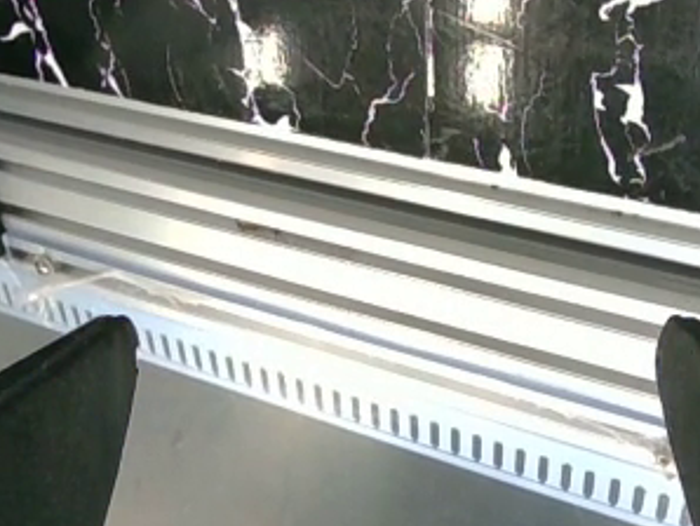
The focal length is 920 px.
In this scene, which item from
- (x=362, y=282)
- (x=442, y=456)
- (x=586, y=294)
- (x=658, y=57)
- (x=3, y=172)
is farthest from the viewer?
(x=3, y=172)

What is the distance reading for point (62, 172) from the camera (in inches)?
19.17

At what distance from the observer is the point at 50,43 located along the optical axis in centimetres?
43.6

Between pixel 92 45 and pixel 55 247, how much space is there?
5.71 inches

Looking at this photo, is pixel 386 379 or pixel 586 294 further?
pixel 386 379

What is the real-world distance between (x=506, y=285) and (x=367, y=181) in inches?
2.88

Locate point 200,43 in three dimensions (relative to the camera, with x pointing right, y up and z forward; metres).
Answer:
(-0.063, 0.094, 0.392)

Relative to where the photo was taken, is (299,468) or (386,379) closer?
(386,379)

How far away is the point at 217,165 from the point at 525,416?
18.3cm

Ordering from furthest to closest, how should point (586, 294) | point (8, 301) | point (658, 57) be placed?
point (8, 301), point (586, 294), point (658, 57)

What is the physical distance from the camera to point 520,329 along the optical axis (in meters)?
0.395

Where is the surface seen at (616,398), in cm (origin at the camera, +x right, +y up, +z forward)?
(11.4, -5.8, 38.9)

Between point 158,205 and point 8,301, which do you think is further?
point 8,301

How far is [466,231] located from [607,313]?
67 mm

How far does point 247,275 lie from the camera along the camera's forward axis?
1.517 ft

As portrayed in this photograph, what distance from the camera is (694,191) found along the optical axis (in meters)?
0.320

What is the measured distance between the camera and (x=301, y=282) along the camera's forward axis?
0.447m

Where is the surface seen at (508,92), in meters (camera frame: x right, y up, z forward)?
(0.059, 0.063, 0.334)

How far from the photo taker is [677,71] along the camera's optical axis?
299mm

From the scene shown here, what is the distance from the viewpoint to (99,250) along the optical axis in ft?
1.659

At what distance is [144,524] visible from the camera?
2.166ft

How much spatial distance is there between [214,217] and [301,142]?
7.7 centimetres

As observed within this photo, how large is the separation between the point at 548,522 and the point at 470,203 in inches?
7.05
